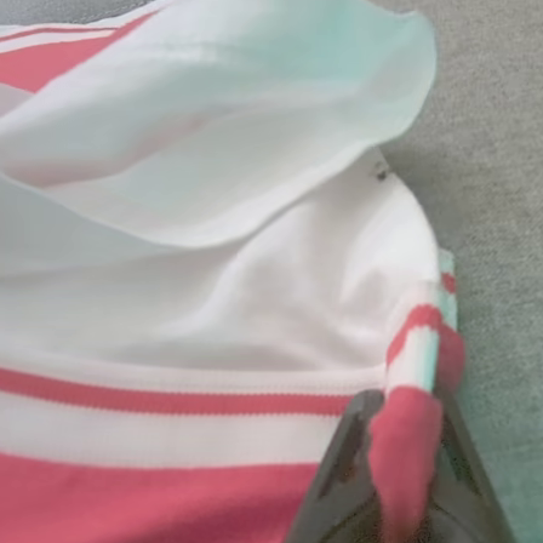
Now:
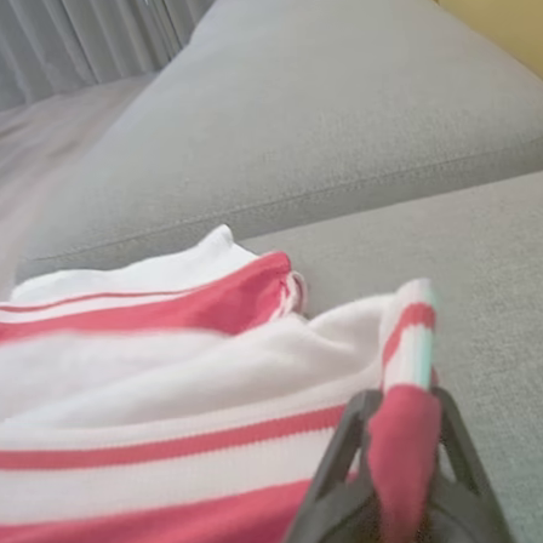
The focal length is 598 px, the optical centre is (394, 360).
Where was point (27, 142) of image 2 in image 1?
out of view
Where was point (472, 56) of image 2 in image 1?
out of view
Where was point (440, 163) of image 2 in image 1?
out of view
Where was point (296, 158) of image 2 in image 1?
out of view
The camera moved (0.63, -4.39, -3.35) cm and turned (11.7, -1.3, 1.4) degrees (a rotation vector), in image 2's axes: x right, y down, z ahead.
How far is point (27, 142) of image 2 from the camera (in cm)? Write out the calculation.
Same point in image 1: out of view, so can't triangulate
Depth by eye ≈ 245.2 cm
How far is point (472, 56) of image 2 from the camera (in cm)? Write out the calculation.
Same point in image 1: out of view, so can't triangulate
Depth by eye ≈ 65.7 cm
